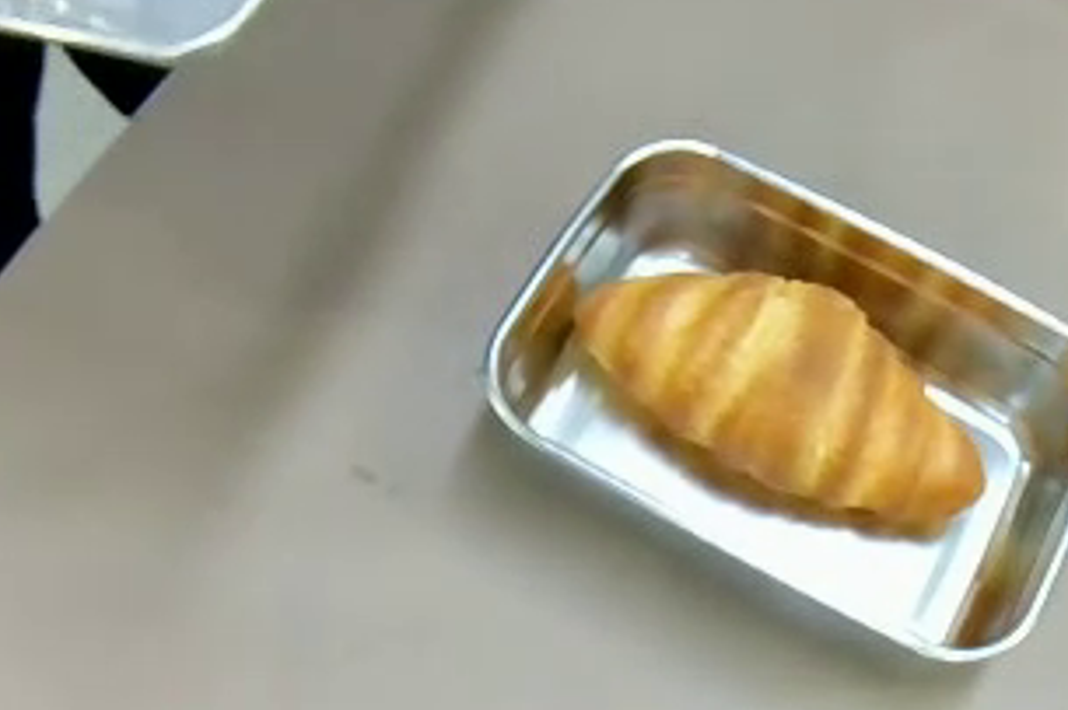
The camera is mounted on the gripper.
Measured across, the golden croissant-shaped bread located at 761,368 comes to 6.9 cm.
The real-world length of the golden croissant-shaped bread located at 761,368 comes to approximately 13.4 cm.
